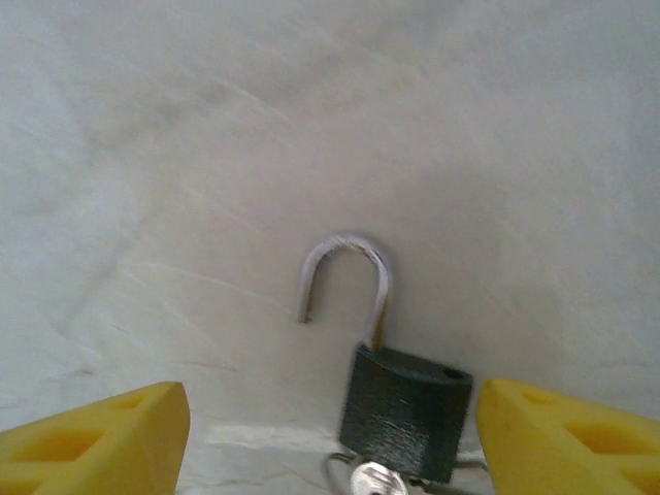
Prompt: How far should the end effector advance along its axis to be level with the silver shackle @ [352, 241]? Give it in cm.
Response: 3.8cm.

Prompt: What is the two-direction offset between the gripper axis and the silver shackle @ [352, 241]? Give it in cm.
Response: Right 0.6cm / up 2.3cm.

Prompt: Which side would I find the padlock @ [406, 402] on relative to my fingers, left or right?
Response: Right.

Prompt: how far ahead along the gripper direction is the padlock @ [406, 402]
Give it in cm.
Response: 0.9cm.

